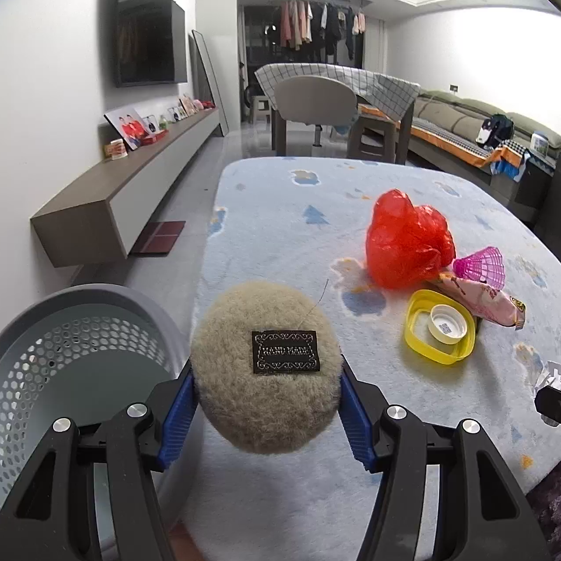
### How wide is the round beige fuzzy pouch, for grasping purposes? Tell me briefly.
I'd estimate 5.7 cm.

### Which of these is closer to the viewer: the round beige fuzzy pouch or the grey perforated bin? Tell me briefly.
The nearer one is the round beige fuzzy pouch.

